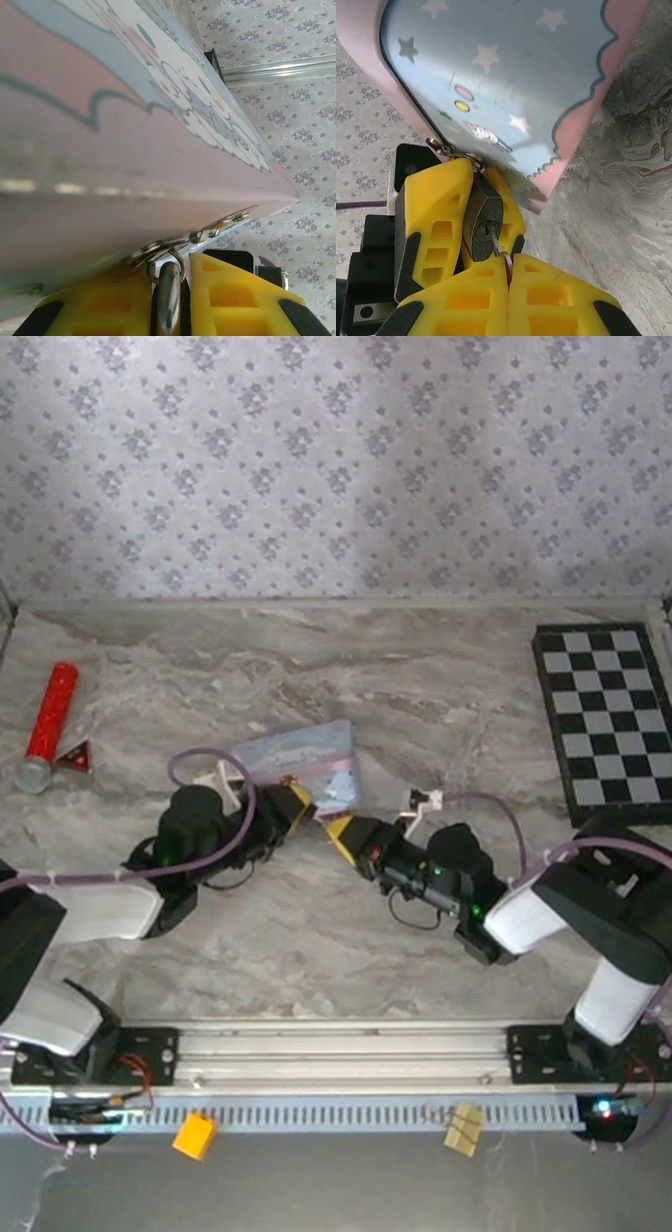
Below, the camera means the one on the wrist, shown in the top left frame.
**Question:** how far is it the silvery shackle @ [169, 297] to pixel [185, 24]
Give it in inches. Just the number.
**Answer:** 20.9

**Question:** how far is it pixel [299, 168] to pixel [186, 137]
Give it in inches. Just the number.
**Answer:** 28.4

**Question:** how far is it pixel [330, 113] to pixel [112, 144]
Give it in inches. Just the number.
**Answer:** 31.8

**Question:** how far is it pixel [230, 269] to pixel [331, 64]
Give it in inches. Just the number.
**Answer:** 32.5

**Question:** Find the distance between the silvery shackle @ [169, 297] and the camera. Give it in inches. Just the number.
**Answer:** 2.4

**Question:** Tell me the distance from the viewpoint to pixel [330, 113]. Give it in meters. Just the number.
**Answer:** 0.715

